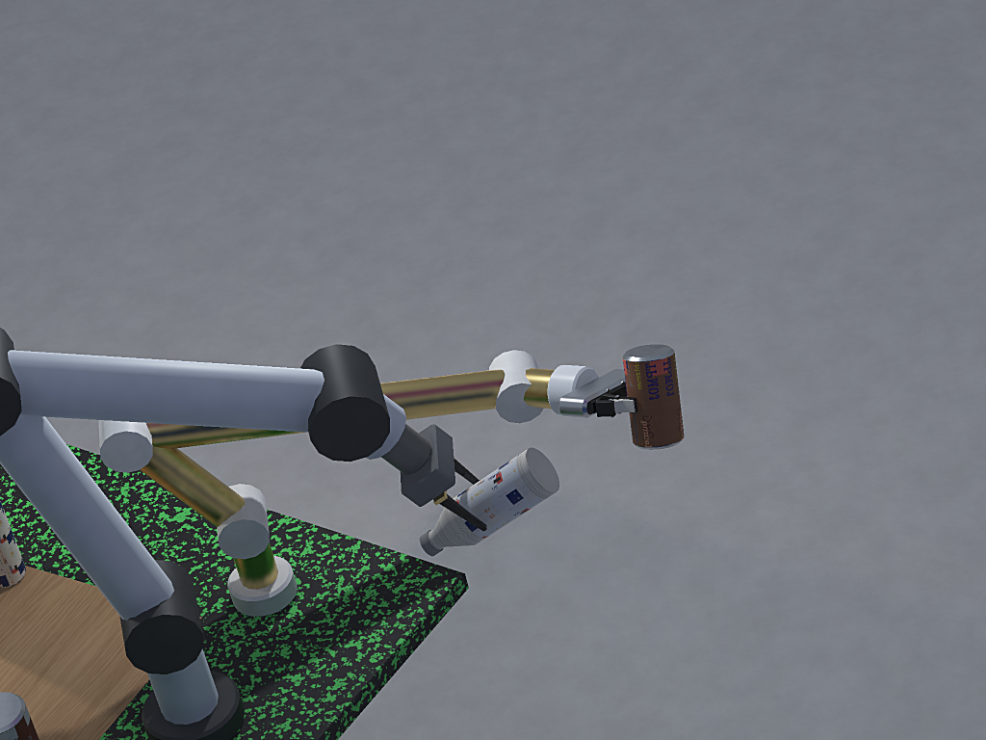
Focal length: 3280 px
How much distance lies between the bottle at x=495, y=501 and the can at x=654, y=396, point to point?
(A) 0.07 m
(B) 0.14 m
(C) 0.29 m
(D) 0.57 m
(C) 0.29 m
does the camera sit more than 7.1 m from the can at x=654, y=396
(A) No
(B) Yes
(A) No
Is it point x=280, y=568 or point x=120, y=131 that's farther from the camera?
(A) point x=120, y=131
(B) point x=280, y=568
(A) point x=120, y=131
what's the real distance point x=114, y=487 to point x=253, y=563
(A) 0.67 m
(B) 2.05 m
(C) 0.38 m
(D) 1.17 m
(C) 0.38 m
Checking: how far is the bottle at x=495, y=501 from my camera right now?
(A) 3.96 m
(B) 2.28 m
(A) 3.96 m
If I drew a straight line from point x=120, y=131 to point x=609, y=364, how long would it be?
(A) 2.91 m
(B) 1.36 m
(B) 1.36 m
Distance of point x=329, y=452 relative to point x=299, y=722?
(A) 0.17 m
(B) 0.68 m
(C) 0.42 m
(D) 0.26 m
(C) 0.42 m
